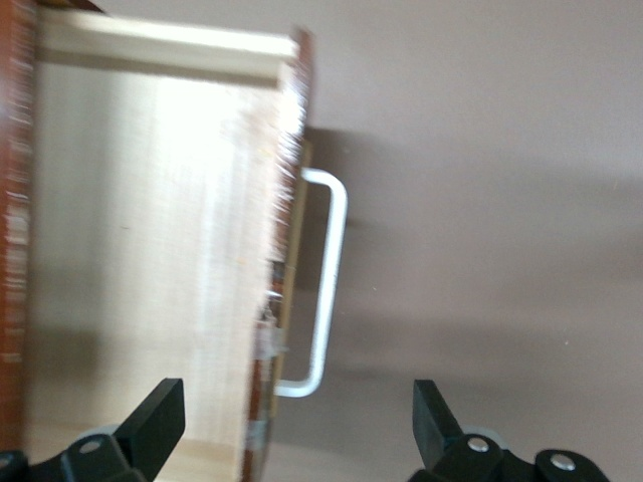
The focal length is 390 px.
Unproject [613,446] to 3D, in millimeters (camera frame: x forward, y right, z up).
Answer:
(418, 312, -217)

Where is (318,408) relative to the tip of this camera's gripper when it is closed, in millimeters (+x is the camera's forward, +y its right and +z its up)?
(276, 4, -123)

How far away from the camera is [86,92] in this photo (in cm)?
30.2

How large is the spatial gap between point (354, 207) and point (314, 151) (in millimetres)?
73

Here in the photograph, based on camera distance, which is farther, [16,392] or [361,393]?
[361,393]

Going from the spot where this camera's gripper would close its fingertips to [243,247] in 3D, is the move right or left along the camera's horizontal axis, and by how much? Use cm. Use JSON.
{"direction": "left", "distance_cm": 5.4}

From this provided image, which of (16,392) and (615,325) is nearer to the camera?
(16,392)

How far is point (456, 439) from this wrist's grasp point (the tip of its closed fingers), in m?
0.072

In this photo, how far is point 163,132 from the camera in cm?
30.6

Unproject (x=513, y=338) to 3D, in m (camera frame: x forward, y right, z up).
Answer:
(0.417, 0.204, -0.101)

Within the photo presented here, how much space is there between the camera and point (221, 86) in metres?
0.300

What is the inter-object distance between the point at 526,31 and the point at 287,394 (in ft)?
1.354

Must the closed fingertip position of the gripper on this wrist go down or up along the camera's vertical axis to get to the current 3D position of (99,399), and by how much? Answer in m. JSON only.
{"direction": "down", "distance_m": 0.069}

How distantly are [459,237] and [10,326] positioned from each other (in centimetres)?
38.2

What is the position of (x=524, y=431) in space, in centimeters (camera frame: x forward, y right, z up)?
(42.5, 22.1, -20.5)

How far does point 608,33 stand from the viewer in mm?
383

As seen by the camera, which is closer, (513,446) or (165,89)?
(165,89)

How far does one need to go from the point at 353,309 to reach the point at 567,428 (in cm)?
26.7

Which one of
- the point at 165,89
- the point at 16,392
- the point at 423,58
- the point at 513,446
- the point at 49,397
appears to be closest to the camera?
the point at 16,392

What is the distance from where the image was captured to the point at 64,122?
0.998ft

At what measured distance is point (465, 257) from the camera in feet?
1.355

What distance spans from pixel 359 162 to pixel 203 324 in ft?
0.741

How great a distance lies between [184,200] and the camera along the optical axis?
0.311 meters

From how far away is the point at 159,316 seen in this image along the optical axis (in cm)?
32.1

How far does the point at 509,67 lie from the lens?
1.291ft

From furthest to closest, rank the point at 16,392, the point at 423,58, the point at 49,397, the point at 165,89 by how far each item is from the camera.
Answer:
the point at 423,58 → the point at 49,397 → the point at 165,89 → the point at 16,392

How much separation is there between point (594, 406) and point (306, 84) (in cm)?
44.3
